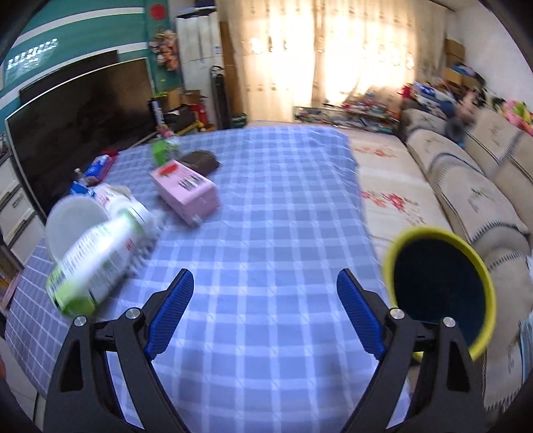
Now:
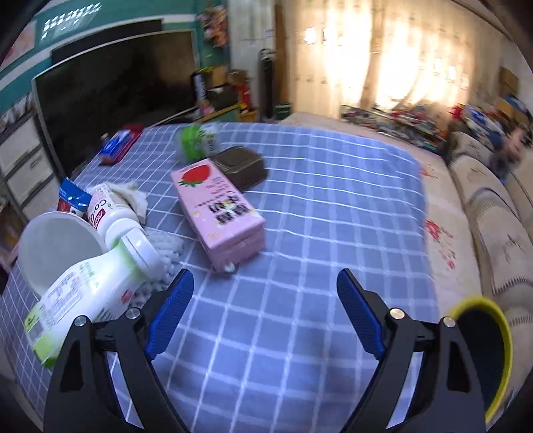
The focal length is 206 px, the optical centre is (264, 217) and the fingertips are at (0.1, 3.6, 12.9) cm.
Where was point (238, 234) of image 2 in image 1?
[200, 194]
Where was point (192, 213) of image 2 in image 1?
[169, 190]
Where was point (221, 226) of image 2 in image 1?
[189, 192]
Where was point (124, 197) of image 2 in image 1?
[120, 191]
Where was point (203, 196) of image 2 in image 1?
[174, 179]
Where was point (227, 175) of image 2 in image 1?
[190, 168]
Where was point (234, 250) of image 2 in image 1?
[198, 206]
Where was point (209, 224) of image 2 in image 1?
[181, 193]
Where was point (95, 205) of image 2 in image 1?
[100, 195]
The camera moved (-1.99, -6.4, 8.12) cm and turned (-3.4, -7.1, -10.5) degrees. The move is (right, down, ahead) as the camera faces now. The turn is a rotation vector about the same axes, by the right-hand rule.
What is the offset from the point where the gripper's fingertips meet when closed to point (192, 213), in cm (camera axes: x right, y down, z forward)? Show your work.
In image 1: (169, 190)
Lens distortion: too large to triangulate
Estimated depth: about 16.4 cm
Right of the camera: about -6.0 cm
Down from the camera: about -0.4 cm
From the fingertips = (right, down, depth) - fingertips = (-6.0, -0.4, 16.4) - (0.1, 3.6, 12.9) = (-6.1, -4.0, 3.5) cm
Between the fingers? no
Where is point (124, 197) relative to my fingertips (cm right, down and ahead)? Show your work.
In image 1: (120, 191)
Lens distortion: too large to triangulate
Estimated depth: about 16.8 cm
Right of the camera: about -13.8 cm
Down from the camera: about -2.0 cm
From the fingertips = (right, down, depth) - fingertips = (-13.8, -2.0, 16.8) - (0.1, 3.6, 12.9) = (-13.9, -5.6, 3.9) cm
Between the fingers? no
